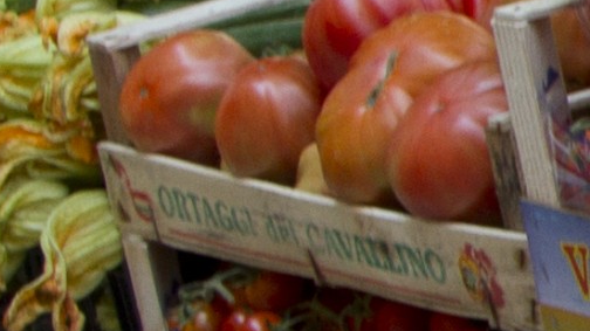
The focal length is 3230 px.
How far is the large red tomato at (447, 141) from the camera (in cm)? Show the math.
Edge pixels: (464, 64), (464, 221)
True size ~ 8.7 cm
Apparent size = 221 - 64 = 157 px
Depth = focal length * true size / apparent size = 3230 * 8.7 / 157 = 179.0 cm
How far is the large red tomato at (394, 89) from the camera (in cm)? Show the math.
Edge pixels: (469, 18), (328, 190)
True size ~ 12.6 cm
Apparent size = sqrt((469 - 328)**2 + (190 - 18)**2) = 222 px
Depth = focal length * true size / apparent size = 3230 * 12.6 / 222 = 183.3 cm
